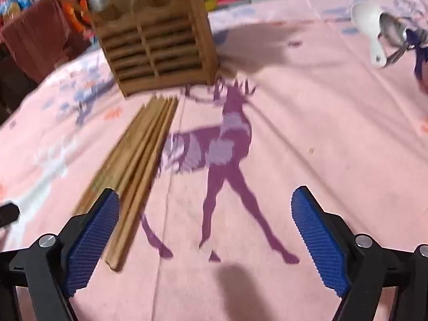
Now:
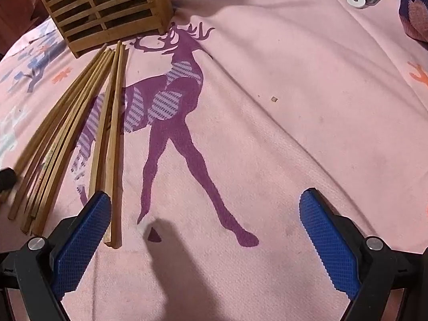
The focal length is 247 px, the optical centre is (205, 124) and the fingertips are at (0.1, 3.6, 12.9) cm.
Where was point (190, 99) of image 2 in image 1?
[242, 148]
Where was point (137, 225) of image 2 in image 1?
[199, 248]
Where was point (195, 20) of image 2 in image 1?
[240, 76]
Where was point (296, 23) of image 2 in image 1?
[327, 83]
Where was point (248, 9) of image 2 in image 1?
[286, 68]
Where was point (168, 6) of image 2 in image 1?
[214, 60]
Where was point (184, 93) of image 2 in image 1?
[236, 143]
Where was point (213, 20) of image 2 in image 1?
[257, 78]
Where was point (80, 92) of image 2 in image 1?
[136, 132]
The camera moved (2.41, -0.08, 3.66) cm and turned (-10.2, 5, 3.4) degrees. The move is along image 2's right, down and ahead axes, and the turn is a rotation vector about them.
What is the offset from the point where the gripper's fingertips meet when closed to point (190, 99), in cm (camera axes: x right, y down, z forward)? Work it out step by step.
Same point in image 1: (242, 148)
Lens distortion: small
Corrected for the turn = (242, 148) rotated by (10.2, -5, -3.4) degrees = (220, 102)
Disparity in x = 220 - 190 = 30 px
Pixels from centre = 220 - 205 = 15 px
Depth = (focal length * move right - pixels from centre * move ahead) / disparity = (247 * 2.41 - 15 * 3.66) / 30 = (595.27 - 54.9) / 30 = 540.37 / 30 = 18.0 cm
Right of the camera = (x - centre x) * depth / focal length = (190 - 205) * 18.0 / 247 = -1.1 cm
Down from the camera = (y - centre y) * depth / focal length = (99 - 124) * 18.0 / 247 = -1.8 cm
From the fingertips = (right, down, depth) - fingertips = (-1.1, -1.8, 18.0) - (0.1, 3.6, 12.9) = (-1.2, -5.4, 5.1) cm
If I closed now, would that point be between the fingertips? no
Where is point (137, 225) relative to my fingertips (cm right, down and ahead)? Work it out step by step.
Same point in image 1: (199, 248)
Lens distortion: too large to triangulate
Depth ≈ 12.8 cm
Right of the camera ≈ -3.9 cm
Down from the camera ≈ 5.7 cm
From the fingertips = (right, down, depth) - fingertips = (-3.9, 5.7, 12.8) - (0.1, 3.6, 12.9) = (-4.0, 2.1, -0.1) cm
If I closed now, would that point be between the fingertips? no
